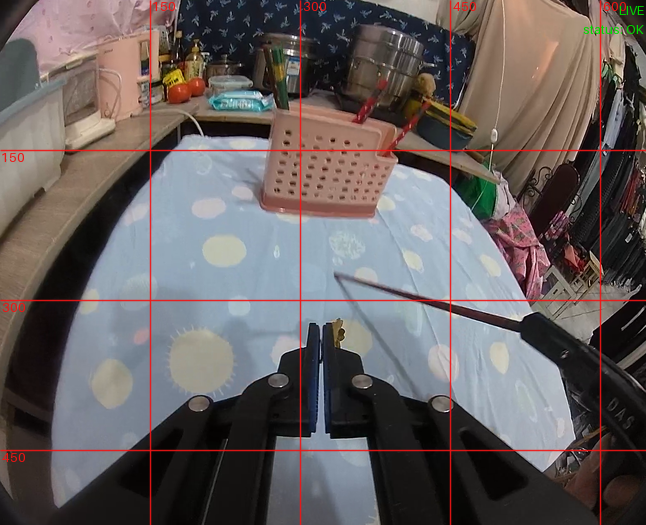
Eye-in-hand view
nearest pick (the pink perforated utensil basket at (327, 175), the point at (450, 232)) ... The pink perforated utensil basket at (327, 175)
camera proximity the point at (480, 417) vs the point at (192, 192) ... The point at (480, 417)
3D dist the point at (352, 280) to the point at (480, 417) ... 23.1 centimetres
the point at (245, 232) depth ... 32.0 centimetres
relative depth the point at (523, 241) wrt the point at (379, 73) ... 20.4 centimetres
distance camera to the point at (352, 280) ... 30.8 centimetres
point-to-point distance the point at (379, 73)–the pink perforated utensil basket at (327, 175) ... 66.9 centimetres
